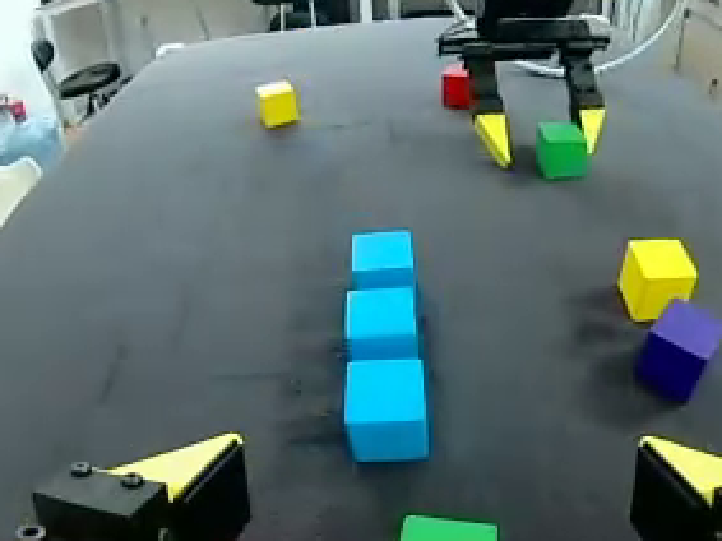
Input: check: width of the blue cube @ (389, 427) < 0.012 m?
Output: no
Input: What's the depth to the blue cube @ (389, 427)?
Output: roughly 0.194 m
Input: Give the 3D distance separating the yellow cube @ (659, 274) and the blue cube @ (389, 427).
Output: roughly 0.151 m
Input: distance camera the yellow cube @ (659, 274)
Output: roughly 0.252 m
